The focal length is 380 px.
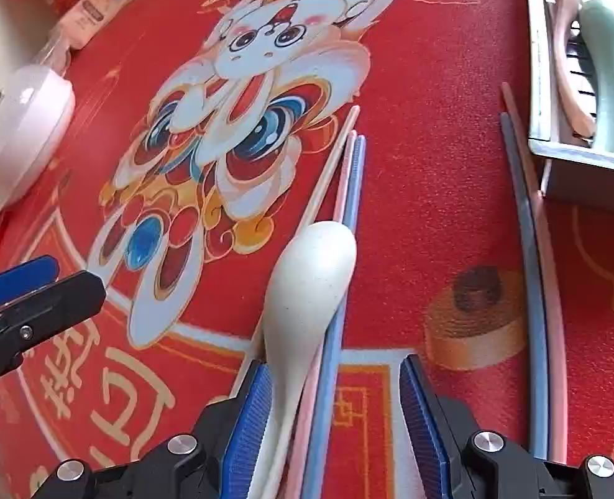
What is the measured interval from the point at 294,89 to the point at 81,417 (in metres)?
0.264

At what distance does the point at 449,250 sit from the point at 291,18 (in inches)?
9.83

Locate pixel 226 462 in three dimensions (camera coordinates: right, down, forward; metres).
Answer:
(-0.018, 0.045, 0.072)

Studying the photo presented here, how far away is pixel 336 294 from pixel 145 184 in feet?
0.625

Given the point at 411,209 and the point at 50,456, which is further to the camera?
the point at 50,456

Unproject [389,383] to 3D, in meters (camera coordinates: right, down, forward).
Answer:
(0.033, 0.053, 0.143)

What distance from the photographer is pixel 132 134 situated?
31.8 cm

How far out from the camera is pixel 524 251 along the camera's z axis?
136 millimetres

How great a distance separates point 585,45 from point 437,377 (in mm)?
211

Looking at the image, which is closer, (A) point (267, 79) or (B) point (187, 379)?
(B) point (187, 379)

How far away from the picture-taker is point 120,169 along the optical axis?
11.80 inches

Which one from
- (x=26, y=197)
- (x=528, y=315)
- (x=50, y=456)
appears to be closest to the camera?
(x=528, y=315)

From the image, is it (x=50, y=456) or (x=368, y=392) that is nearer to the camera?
(x=368, y=392)

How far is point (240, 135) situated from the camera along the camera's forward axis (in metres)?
0.242

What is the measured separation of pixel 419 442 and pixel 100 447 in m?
0.210

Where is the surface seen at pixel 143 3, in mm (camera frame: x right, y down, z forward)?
(-300, -449, 545)

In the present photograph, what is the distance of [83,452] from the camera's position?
20.1 cm

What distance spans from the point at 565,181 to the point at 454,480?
0.120 metres

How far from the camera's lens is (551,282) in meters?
0.126

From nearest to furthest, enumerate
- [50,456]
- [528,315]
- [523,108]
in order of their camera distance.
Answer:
[528,315], [523,108], [50,456]

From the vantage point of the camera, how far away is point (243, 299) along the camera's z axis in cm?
18.9

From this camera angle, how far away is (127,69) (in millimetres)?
406

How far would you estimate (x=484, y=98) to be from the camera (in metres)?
0.176
